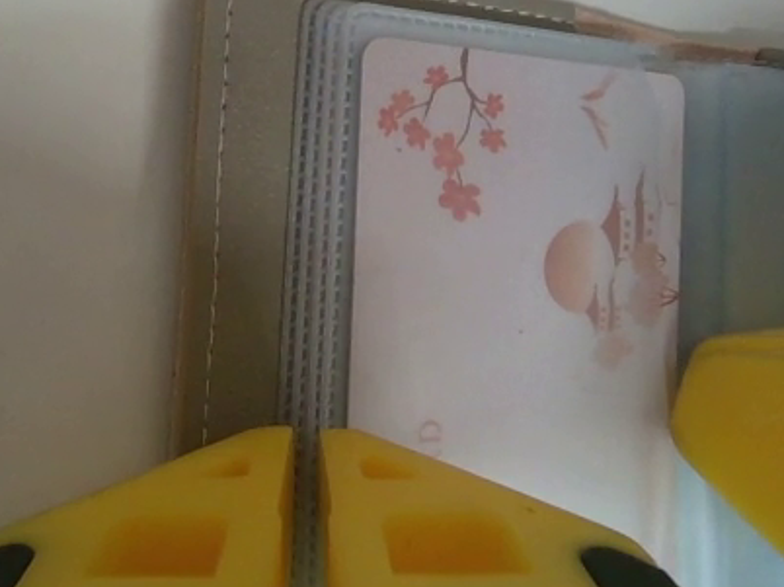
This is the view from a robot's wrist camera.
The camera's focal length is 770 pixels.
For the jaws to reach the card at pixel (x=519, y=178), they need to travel 28 millimeters right, 27 millimeters up and 24 millimeters forward.
